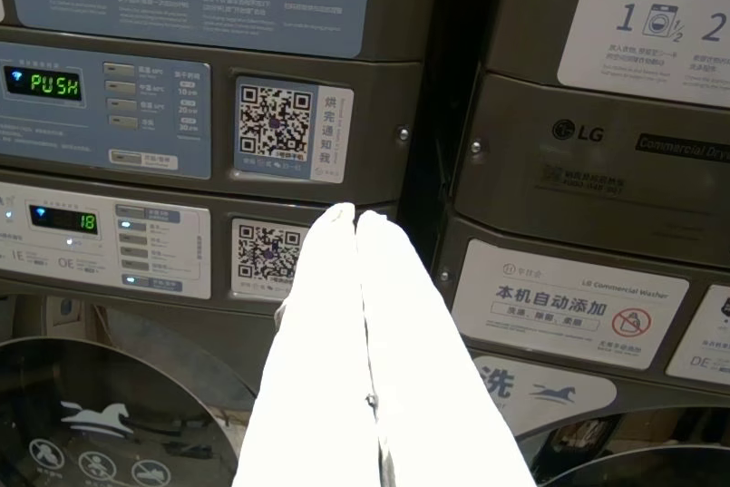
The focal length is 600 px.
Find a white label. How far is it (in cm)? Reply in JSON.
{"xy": [568, 308], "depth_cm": 55.7}
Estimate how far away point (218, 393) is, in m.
0.705
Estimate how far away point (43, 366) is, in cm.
74.0
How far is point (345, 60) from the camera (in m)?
0.483
